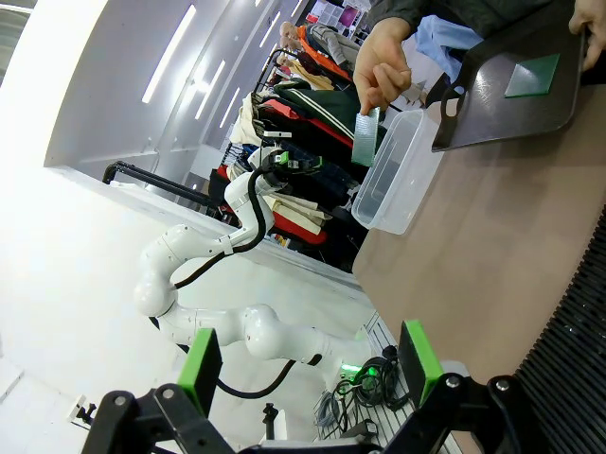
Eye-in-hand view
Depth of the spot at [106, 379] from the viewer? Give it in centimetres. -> About 217.4 cm.
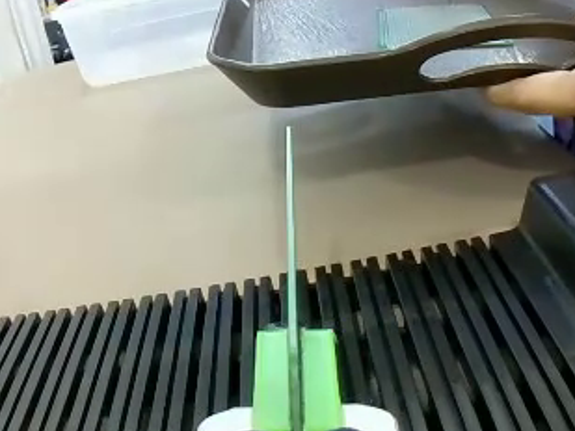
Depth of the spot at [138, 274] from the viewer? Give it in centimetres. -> About 34.4 cm.
